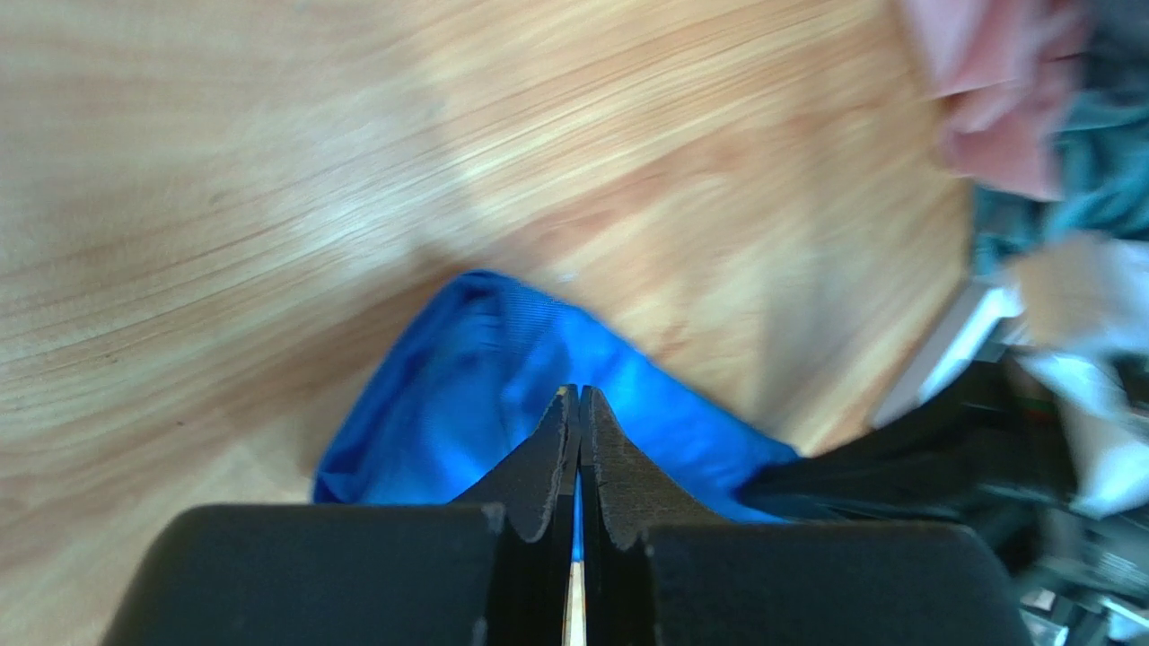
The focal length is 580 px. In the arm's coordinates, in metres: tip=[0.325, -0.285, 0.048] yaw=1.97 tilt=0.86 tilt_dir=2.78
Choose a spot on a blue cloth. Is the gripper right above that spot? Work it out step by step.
Blue cloth: pixel (496, 344)
Where the gripper would land: (502, 361)
Error right in the image ≈ -0.005 m
Error up in the image ≈ 0.007 m
Image right, in the arm's axes = (cos(yaw), sin(yaw)) = (cos(1.97), sin(1.97)) = (-0.389, 0.921)
Image up, in the arm's axes = (-sin(yaw), cos(yaw)) = (-0.921, -0.389)
Move = error right × image right + error up × image up = -0.005 × (-0.389, 0.921) + 0.007 × (-0.921, -0.389) = (-0.005, -0.007) m
Goal = tip + move = (0.325, -0.285) + (-0.005, -0.007) = (0.320, -0.292) m
Length of the move = √((-0.005)² + (-0.007)²) = 0.009 m
Lined up (within 0.02 m)? 0.009 < 0.02, so yes
